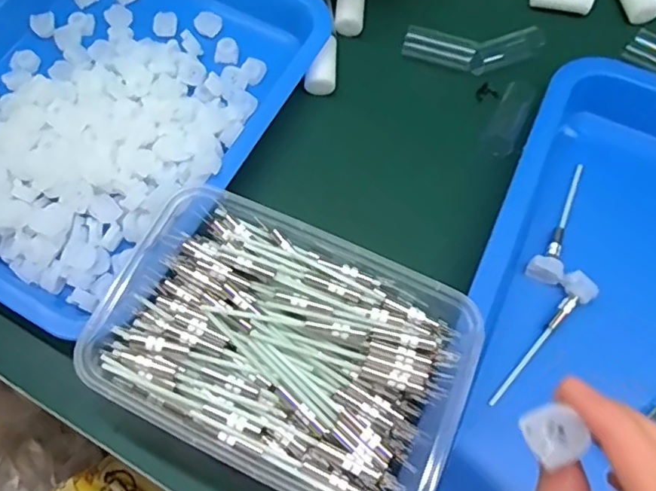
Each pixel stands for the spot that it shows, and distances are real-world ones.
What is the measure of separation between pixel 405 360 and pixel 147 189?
179 millimetres

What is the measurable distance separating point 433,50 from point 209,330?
0.866 feet

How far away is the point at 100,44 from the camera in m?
0.390

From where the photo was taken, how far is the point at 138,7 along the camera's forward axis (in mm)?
415

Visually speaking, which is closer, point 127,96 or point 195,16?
point 127,96

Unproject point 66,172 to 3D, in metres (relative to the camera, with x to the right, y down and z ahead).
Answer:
(-0.156, -0.043, 0.328)

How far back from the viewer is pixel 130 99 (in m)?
0.356

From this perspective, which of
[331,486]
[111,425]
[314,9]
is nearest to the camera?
[331,486]

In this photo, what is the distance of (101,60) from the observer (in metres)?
0.378

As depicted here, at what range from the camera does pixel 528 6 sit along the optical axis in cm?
45.7

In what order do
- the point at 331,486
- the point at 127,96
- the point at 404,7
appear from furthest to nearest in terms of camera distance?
the point at 404,7 > the point at 127,96 > the point at 331,486

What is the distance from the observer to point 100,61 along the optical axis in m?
0.377

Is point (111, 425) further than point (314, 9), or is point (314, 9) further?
point (314, 9)

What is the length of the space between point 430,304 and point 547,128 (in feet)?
0.477

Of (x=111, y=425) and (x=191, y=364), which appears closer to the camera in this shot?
(x=191, y=364)

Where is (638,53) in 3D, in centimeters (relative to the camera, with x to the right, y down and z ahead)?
(21.9, -13.9, 44.0)

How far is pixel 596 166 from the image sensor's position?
1.363ft

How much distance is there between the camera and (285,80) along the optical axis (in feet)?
1.225

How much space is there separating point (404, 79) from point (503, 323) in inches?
7.26

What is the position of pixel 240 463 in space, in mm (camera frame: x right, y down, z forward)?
(-39, 93, 253)

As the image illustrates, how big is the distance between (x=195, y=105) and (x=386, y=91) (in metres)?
0.137

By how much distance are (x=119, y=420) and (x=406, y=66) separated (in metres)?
0.304

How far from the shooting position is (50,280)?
0.318 meters
